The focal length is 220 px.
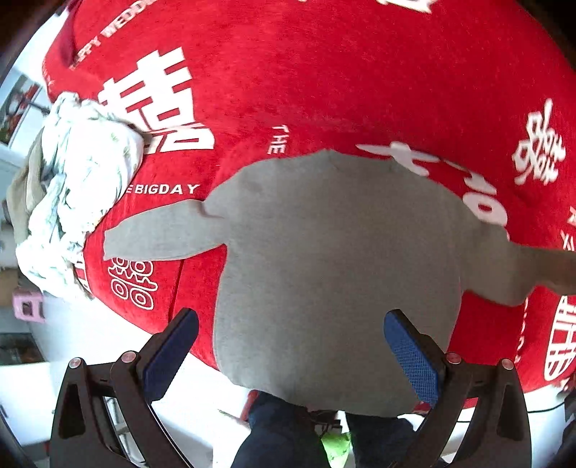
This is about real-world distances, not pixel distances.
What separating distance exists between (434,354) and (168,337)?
0.111 m

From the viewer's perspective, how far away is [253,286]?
13.55 inches

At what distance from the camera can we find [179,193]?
1.452 feet

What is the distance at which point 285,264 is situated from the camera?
0.343m

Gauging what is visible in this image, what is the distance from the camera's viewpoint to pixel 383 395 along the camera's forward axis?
0.930ft

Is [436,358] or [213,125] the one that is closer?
[436,358]

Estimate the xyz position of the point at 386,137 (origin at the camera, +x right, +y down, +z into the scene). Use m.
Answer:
(0.183, -0.204, 0.354)

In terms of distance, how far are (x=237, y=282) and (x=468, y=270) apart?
1.293 feet

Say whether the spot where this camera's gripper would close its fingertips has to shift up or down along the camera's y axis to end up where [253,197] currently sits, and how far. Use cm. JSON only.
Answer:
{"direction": "up", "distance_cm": 12.0}

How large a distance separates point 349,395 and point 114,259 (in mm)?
588

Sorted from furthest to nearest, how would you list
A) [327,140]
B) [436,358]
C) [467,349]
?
[327,140]
[467,349]
[436,358]

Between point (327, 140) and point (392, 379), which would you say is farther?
point (327, 140)

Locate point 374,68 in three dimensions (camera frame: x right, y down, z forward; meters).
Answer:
(0.121, -0.251, 0.222)

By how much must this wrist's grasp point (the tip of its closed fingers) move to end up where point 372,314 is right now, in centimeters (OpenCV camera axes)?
(12.3, 6.7, 17.4)

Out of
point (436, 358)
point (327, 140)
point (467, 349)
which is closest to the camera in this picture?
point (436, 358)

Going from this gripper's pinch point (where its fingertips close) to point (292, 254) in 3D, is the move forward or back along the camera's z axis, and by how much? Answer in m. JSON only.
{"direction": "forward", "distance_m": 0.214}

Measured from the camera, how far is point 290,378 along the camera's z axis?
31.7 centimetres

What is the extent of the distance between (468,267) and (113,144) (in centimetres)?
79.0

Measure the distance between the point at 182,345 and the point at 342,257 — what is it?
275 mm

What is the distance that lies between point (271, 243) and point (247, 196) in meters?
0.102

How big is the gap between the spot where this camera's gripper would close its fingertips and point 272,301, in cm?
21.2

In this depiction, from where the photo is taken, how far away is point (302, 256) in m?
0.341

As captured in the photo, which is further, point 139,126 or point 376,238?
point 139,126

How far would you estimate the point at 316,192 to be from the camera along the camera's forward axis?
14.38 inches

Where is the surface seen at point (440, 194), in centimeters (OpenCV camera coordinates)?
(27.1, -9.4, 32.6)

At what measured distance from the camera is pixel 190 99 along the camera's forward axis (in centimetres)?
36.0

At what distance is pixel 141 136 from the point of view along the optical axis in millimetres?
439
